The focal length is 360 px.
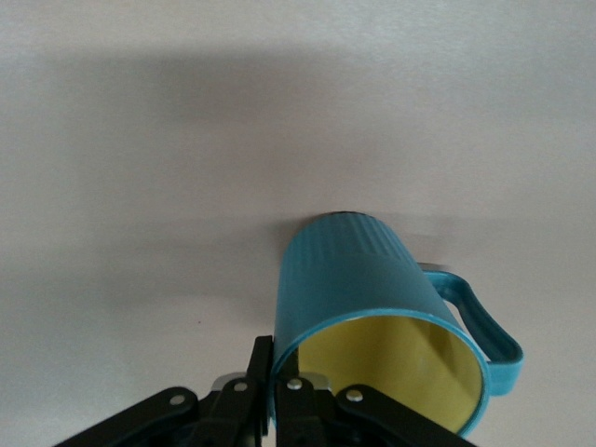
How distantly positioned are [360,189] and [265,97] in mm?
68

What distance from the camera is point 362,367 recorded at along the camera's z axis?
0.194 metres

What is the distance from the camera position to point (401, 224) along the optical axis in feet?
0.661

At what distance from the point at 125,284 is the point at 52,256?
0.044 metres

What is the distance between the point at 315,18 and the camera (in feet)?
0.519

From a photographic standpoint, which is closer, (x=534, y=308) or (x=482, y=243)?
(x=482, y=243)

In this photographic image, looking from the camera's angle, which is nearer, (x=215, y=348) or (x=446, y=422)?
(x=446, y=422)

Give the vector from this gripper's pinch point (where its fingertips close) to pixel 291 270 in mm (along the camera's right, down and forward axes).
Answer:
(6, -38, 8)

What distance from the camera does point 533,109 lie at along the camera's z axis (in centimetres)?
17.4

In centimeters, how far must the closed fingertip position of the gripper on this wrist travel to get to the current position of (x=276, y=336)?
2.6

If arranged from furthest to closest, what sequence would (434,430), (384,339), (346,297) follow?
(384,339) → (346,297) → (434,430)

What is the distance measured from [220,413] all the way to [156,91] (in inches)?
5.70

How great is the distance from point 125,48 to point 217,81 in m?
0.044

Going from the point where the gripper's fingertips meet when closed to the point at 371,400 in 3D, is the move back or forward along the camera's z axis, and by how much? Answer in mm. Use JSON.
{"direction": "back", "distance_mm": 58}

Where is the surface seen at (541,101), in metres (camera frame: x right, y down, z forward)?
(0.116, -0.060, 0.172)

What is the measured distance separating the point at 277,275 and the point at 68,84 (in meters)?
0.145

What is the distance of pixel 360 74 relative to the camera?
0.552 ft

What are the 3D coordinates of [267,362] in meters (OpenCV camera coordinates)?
(-0.012, 0.052, 0.137)

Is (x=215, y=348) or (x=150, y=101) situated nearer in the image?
(x=150, y=101)

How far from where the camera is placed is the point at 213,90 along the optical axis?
0.172 metres

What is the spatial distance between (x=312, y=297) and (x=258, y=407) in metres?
0.042

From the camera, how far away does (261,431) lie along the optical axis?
0.418ft

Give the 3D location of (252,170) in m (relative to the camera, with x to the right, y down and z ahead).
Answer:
(-0.025, -0.028, 0.189)

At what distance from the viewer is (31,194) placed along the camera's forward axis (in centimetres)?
19.5

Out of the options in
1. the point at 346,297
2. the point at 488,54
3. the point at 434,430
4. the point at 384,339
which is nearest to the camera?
the point at 434,430

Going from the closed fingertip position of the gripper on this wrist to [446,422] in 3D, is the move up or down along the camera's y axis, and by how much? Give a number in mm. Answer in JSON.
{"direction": "down", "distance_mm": 22}

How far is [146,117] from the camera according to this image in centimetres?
17.7
